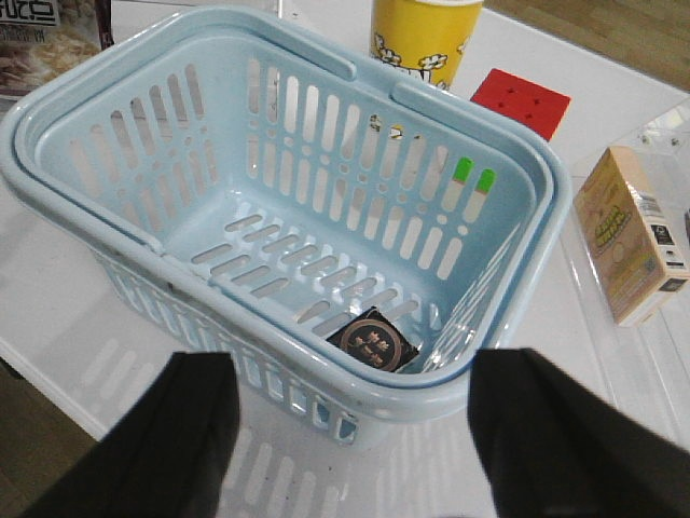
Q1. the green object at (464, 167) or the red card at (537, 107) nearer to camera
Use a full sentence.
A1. Between the green object at (464, 167) and the red card at (537, 107), the one more in the foreground is the green object.

